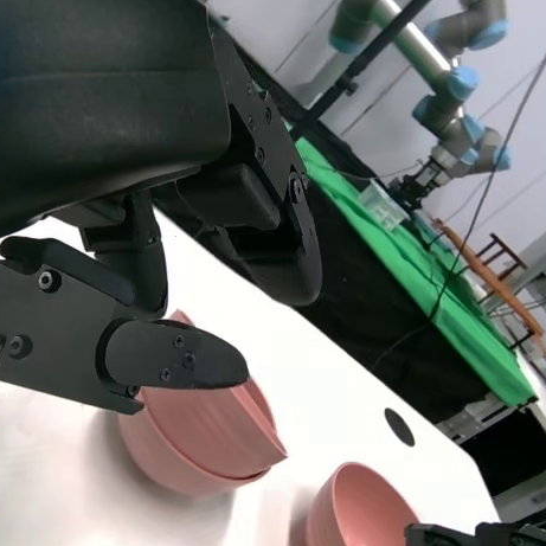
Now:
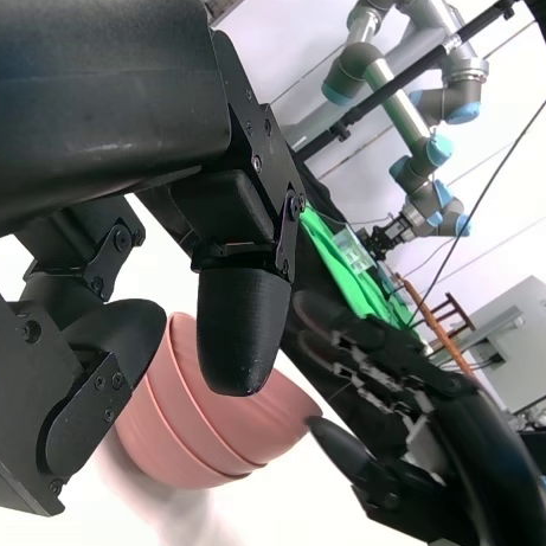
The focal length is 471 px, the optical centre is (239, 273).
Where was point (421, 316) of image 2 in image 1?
[465, 263]
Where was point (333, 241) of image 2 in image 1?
[359, 200]
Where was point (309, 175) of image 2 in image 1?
[328, 134]
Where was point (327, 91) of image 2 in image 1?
[334, 42]
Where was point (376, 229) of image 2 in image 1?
[406, 178]
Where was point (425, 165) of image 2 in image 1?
[450, 101]
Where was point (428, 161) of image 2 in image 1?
[452, 97]
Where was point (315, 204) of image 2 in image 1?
[337, 163]
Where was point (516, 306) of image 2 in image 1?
out of view
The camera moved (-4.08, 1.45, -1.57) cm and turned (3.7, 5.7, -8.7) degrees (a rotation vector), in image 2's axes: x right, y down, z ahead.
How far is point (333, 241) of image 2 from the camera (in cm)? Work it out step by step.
In image 1: (359, 200)
Lens distortion: small
Corrected for the turn = (359, 200) rotated by (-3.7, -5.7, 8.7) degrees = (317, 247)
Disparity in x = 317 − 333 = -16 px
Pixels from centre = 317 − 239 = 78 px
Depth = (focal length × move right − pixels from centre × move ahead) ÷ disparity = (471 × (-4.08) − 78 × (-1.57)) ÷ (-16) = (-1921.68 − (-122.46)) ÷ (-16) = -1799.22 ÷ (-16) = 112.5 cm
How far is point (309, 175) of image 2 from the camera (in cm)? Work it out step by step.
In image 1: (328, 134)
Lens distortion: small
Corrected for the turn = (328, 134) rotated by (-3.7, -5.7, 8.7) degrees = (296, 179)
Disparity in x = 296 − 309 = -13 px
Pixels from centre = 296 − 239 = 57 px
Depth = (focal length × move right − pixels from centre × move ahead) ÷ disparity = (471 × (-4.08) − 57 × (-1.57)) ÷ (-13) = (-1921.68 − (-89.49)) ÷ (-13) = -1832.19 ÷ (-13) = 140.9 cm
